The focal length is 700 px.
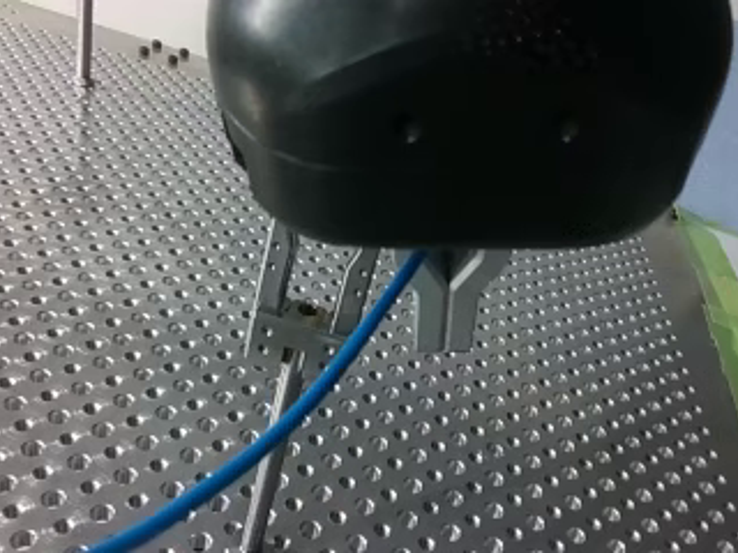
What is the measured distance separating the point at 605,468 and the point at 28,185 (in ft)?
1.289

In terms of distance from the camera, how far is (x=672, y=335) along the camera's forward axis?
505 millimetres

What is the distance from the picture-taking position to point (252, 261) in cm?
45.2

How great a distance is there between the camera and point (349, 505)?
30.7cm

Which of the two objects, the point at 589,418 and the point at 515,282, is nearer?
the point at 589,418

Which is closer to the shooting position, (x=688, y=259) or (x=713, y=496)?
(x=713, y=496)

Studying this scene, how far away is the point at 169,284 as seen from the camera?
0.411 meters

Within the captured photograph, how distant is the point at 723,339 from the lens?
0.518 meters

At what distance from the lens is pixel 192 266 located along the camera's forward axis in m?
0.433

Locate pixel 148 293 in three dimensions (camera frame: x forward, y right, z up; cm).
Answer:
(39.9, -12.4, -1.0)

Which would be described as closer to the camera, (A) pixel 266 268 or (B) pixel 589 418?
(A) pixel 266 268

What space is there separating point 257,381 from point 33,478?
0.111m

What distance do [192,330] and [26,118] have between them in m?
0.273

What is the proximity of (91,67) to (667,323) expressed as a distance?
1.785 ft

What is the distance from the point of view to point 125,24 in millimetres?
788

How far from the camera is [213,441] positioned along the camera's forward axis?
320mm

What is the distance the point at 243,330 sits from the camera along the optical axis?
1.284 feet

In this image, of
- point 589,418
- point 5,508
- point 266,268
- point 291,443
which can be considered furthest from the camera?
point 589,418

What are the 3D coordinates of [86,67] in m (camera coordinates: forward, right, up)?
(0.620, -0.242, 0.179)

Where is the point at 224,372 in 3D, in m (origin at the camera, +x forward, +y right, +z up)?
(0.360, -0.074, -0.049)

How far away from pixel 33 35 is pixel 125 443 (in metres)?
0.531

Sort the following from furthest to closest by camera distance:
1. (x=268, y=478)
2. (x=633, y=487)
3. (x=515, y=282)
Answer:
(x=515, y=282) → (x=633, y=487) → (x=268, y=478)

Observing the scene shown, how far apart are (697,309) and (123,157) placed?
0.457m
